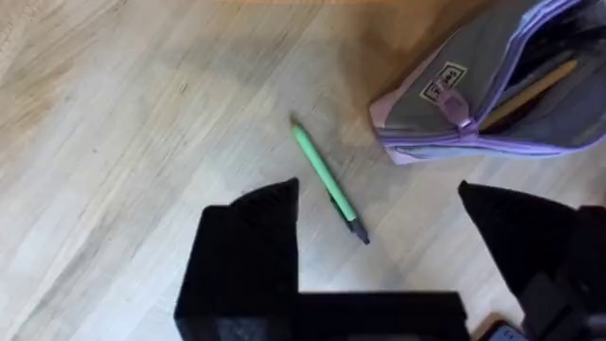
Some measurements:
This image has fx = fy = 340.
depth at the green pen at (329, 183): 34.4 centimetres.
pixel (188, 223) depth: 34.5 centimetres.
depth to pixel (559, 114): 31.3 centimetres.
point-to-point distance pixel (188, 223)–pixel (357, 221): 17.1 centimetres.
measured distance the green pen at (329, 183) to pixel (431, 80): 13.2 centimetres.
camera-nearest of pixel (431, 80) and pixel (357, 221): Pixel (431, 80).
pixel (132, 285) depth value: 35.0 centimetres.
